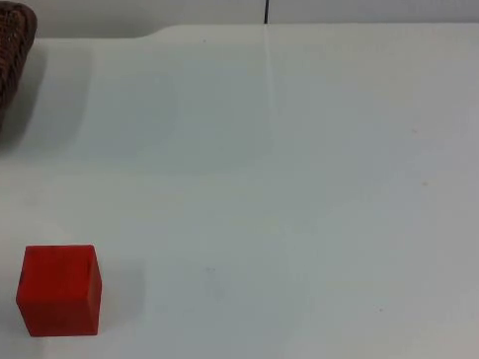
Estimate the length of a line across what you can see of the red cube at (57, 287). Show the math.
Real span ≈ 6.7 cm
Edges: (57, 246), (59, 336)
Apparent span = √((59 - 57)² + (336 - 246)²) = 90 px
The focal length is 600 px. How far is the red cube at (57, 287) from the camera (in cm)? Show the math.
Depth = focal length × real span / apparent span = 600 × 6.7 / 90 = 44.7 cm
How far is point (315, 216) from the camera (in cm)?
51.9
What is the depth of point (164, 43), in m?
0.698
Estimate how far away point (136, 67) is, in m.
0.668
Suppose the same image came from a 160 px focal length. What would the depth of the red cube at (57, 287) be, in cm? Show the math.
Depth = focal length × real span / apparent span = 160 × 6.7 / 90 = 11.9 cm
